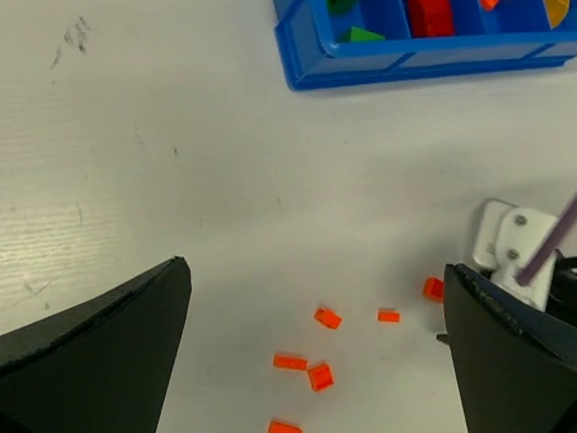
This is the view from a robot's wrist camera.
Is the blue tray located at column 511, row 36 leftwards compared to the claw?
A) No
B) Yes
A)
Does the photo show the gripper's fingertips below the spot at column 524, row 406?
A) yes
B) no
B)
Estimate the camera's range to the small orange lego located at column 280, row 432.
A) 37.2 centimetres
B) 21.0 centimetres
A)
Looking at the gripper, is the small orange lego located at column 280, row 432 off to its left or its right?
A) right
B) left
B)
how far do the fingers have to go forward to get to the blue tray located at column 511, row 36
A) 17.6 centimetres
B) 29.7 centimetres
B)
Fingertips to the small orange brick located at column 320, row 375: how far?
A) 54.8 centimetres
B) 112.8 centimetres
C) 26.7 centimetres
C)
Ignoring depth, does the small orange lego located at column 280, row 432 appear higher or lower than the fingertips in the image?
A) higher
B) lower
B)
